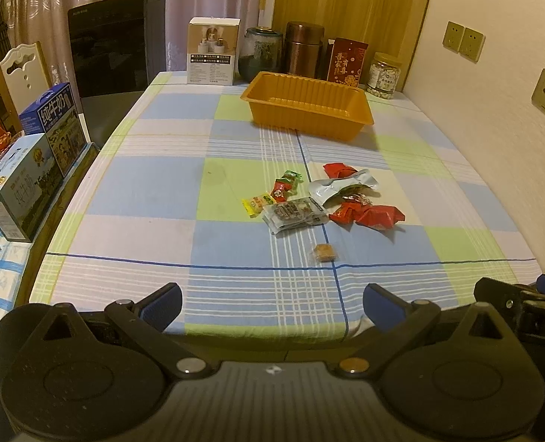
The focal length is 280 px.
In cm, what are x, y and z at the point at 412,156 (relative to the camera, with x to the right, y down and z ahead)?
(31.6, -14.6, 56.5)

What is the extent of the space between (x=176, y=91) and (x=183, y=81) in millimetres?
77

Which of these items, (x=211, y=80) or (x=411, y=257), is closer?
(x=411, y=257)

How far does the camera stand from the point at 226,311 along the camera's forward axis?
0.949 feet

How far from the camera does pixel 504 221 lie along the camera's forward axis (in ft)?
1.477

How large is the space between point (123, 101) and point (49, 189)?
43.5 cm

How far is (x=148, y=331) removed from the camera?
0.240 feet

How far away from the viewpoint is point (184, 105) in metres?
0.608

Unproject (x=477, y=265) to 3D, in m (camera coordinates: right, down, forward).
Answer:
(0.336, 0.075, 0.363)

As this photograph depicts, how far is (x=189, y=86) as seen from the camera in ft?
2.274

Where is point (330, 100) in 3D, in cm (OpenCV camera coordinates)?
(15.1, -31.3, 66.6)

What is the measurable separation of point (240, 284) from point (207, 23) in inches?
25.85

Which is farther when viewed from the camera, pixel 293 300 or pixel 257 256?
pixel 257 256

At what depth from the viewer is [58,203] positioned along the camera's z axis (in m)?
0.722

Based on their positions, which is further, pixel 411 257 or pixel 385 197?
pixel 385 197

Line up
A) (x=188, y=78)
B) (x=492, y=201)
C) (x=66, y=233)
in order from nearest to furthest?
(x=66, y=233), (x=492, y=201), (x=188, y=78)

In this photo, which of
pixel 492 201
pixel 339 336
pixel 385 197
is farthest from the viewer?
pixel 492 201

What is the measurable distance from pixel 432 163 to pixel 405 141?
0.306ft

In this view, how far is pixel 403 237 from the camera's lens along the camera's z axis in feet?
1.283

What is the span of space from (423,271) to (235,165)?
34.2 centimetres

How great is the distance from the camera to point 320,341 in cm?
29.5

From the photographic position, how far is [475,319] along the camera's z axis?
6.9 cm

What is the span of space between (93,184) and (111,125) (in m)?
0.733
